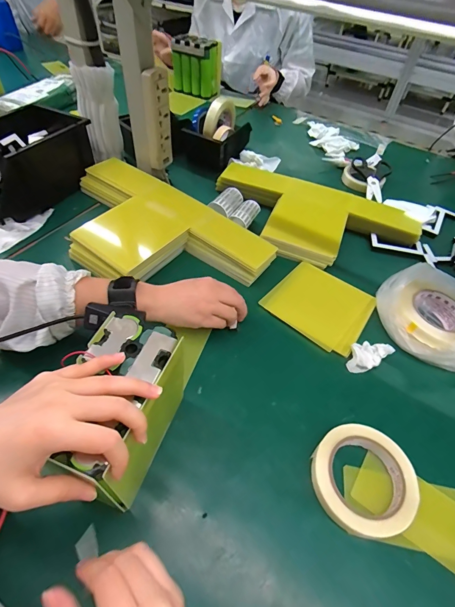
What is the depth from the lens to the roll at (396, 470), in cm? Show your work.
Edges: (365, 425), (365, 538)
True span across the line of sight ≈ 12.8 cm
Span in the image = 538 − 425 = 113 px
Focal length ≈ 330 px
Depth = focal length × true span / span in the image = 330 × 12.8 / 113 = 37.4 cm
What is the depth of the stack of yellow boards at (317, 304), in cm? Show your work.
Edges: (272, 288), (359, 336)
True span across the line of sight ≈ 16.6 cm
Span in the image = √((359 − 272)² + (336 − 288)²) = 99 px
Depth = focal length × true span / span in the image = 330 × 16.6 / 99 = 55.3 cm
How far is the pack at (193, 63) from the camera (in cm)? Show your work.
Edges: (195, 36), (195, 97)
True span across the line of sight ≈ 19.7 cm
Span in the image = 97 − 36 = 61 px
Depth = focal length × true span / span in the image = 330 × 19.7 / 61 = 106.6 cm
